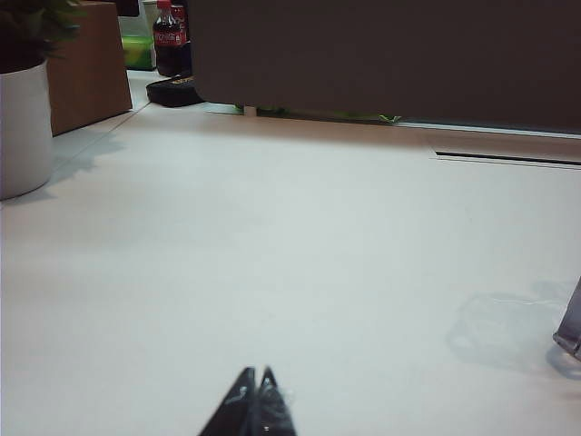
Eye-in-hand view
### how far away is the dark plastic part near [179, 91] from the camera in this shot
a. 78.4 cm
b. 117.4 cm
a. 78.4 cm

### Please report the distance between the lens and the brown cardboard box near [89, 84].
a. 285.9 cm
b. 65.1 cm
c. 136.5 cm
b. 65.1 cm

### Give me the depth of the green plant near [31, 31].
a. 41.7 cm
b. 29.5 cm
a. 41.7 cm

